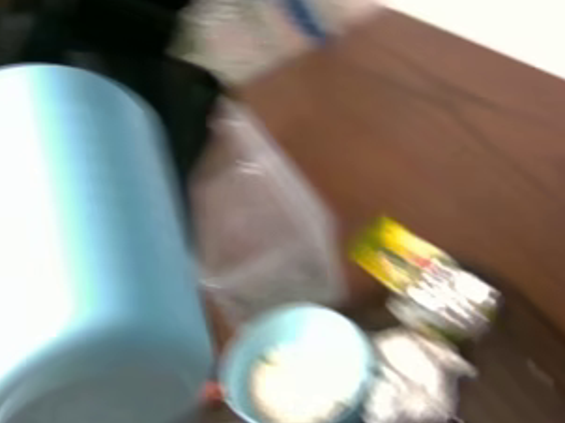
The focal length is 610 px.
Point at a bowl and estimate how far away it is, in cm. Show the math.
Pixel: (307, 326)
Edge pixels: (226, 349), (367, 388)
Size in pixels = sqrt((367 - 226)**2 + (388 - 349)**2) = 146 px
Physical size ~ 12.2 cm
Distance = focal length * physical size / size in pixels = 610 * 12.2 / 146 = 51.0 cm
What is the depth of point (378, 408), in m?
0.472
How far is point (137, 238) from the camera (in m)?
0.138
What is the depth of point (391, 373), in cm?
48.2
